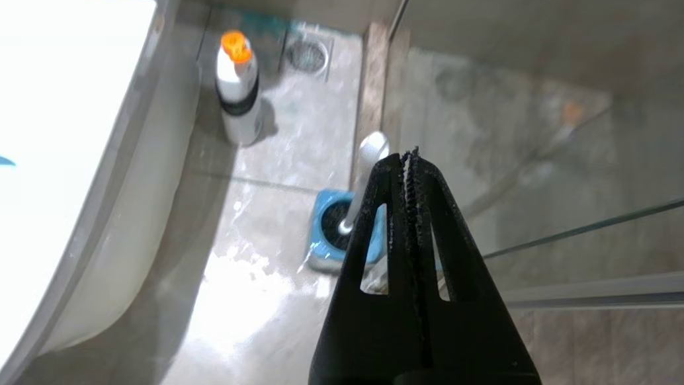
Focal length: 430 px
* **more distant: the spot at pixel 109,346 or the spot at pixel 525,275:** spot at pixel 109,346
* **the spot at pixel 5,286 distance from viewpoint (mm):** 326
* **the spot at pixel 33,139 vs the spot at pixel 198,8 farther:** spot at pixel 198,8
* **the spot at pixel 24,122 z distance from camera (mm):** 361
* **the spot at pixel 177,122 camera range (mm):** 708
* **3D distance between the spot at pixel 198,8 and the spot at pixel 5,286 (mm):** 703
